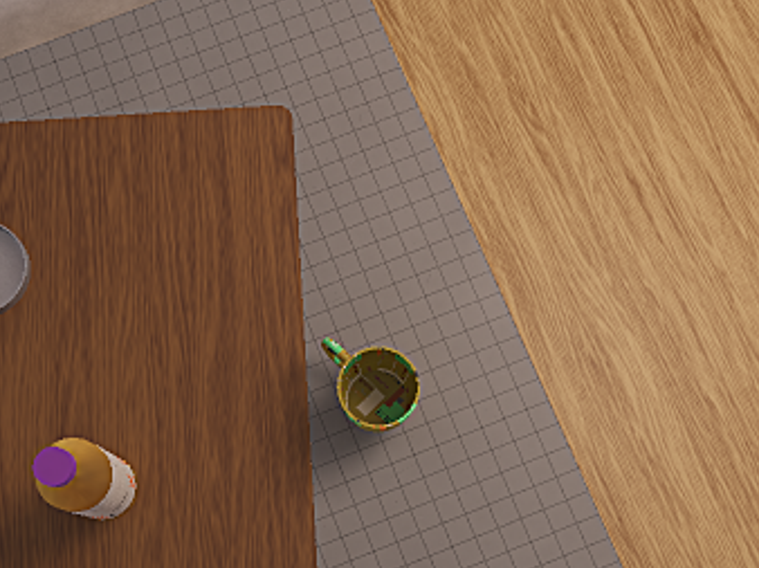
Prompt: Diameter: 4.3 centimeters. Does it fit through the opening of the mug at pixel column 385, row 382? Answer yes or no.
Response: Yes

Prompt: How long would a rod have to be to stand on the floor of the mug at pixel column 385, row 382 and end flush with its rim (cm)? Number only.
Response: 6.7

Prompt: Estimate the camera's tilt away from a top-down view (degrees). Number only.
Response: 16

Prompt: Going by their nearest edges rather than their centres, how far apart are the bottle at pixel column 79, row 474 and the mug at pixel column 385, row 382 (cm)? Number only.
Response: 19.8

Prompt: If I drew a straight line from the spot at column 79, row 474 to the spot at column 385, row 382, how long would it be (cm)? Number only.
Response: 30.7

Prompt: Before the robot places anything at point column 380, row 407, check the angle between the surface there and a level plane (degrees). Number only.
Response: 0

